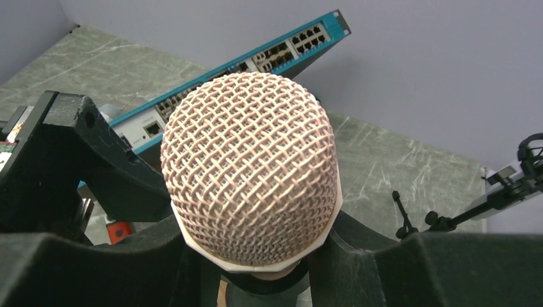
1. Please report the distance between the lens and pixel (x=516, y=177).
Roughly 30.8 centimetres from the viewpoint.
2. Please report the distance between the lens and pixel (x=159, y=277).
Roughly 6.3 centimetres from the viewpoint.
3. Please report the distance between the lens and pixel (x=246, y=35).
Roughly 60.8 centimetres from the viewpoint.
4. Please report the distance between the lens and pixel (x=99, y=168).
Roughly 14.3 centimetres from the viewpoint.
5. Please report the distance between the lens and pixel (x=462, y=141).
Roughly 62.2 centimetres from the viewpoint.
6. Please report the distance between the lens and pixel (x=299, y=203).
Roughly 7.0 centimetres from the viewpoint.
